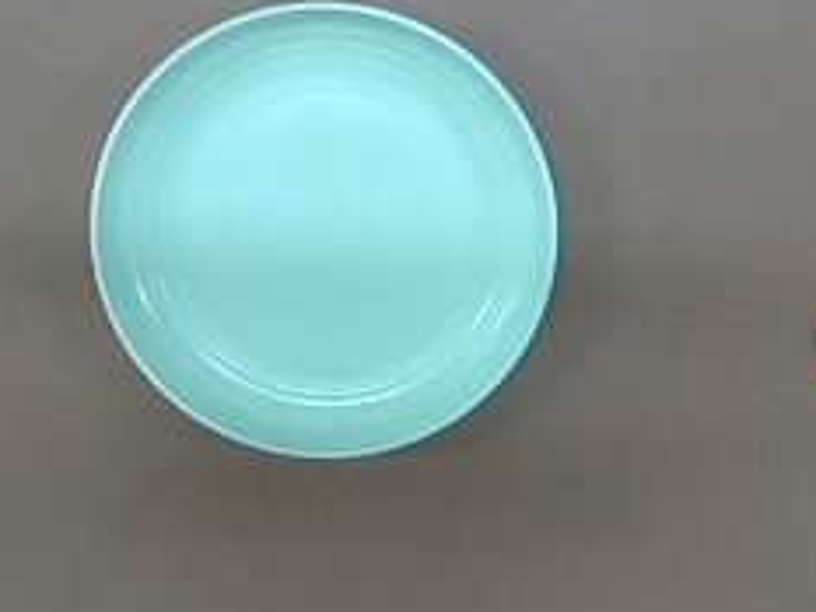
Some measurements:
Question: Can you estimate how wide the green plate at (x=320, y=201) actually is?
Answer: 7.7 in

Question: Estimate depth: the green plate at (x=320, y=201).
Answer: 23.4 in

